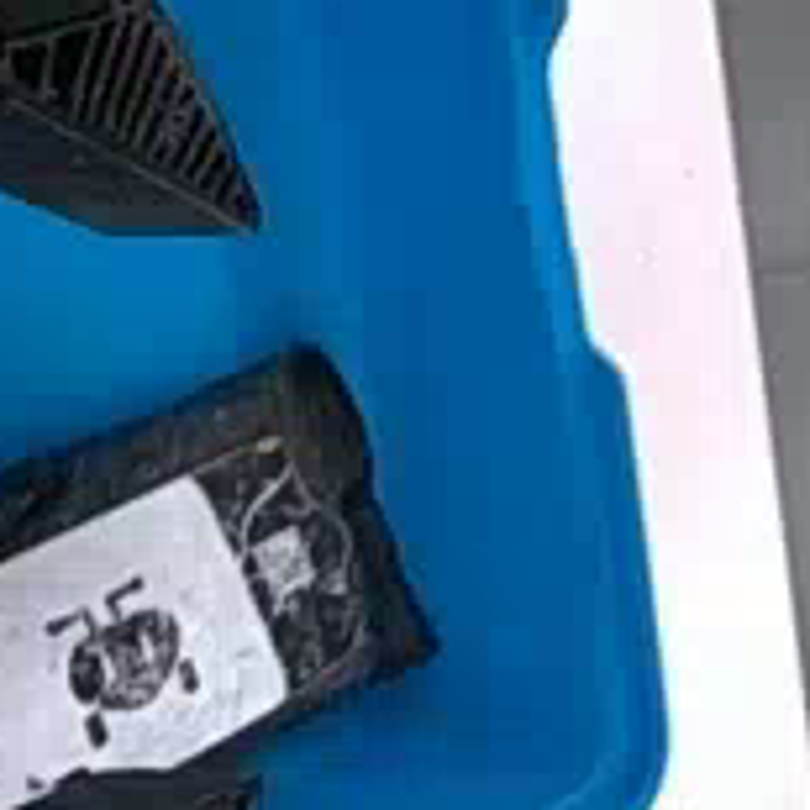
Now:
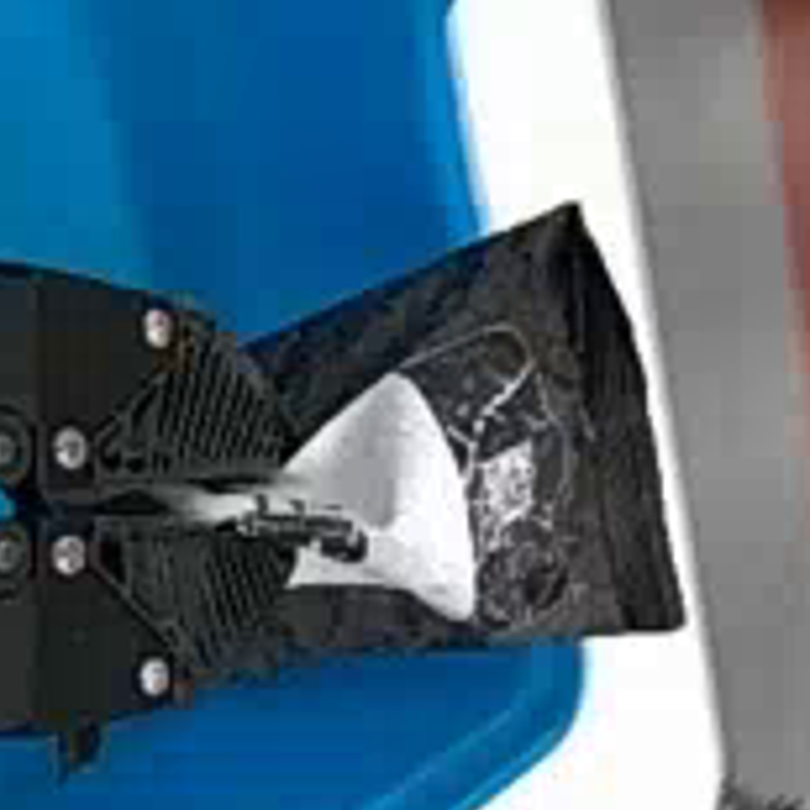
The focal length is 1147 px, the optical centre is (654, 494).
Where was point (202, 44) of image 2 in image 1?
[298, 90]
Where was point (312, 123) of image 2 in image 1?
[403, 170]
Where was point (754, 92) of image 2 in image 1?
out of view
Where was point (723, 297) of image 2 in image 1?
out of view
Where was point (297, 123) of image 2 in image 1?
[387, 170]
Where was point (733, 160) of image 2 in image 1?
out of view
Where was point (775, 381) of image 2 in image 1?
out of view
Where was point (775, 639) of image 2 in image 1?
out of view
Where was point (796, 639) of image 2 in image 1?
out of view
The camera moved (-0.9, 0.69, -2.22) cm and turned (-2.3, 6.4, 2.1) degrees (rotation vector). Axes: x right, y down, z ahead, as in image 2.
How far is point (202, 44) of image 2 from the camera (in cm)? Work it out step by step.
Match in image 1: (298, 90)
Lens distortion: small
Corrected for the turn = (298, 90) rotated by (2.3, -6.4, -2.1) degrees = (128, 35)
Shift in x = 128 - 202 = -74 px
Pixels from centre = 128 - 654 = -526 px
Depth = (focal length · move right - pixels from centre · move ahead) / shift = (1147 · (-0.9) - (-526) · (-2.22)) / (-74) = (-1032.3 - 1167.72) / (-74) = -2200.02 / (-74) = 29.7 cm
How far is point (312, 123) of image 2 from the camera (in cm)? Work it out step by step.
Match in image 1: (403, 170)
Lens distortion: small
Corrected for the turn = (403, 170) rotated by (2.3, -6.4, -2.1) degrees = (247, 121)
Shift in x = 247 - 312 = -65 px
Pixels from centre = 247 - 654 = -407 px
Depth = (focal length · move right - pixels from centre · move ahead) / shift = (1147 · (-0.9) - (-407) · (-2.22)) / (-65) = (-1032.3 - 903.54) / (-65) = -1935.84 / (-65) = 29.8 cm
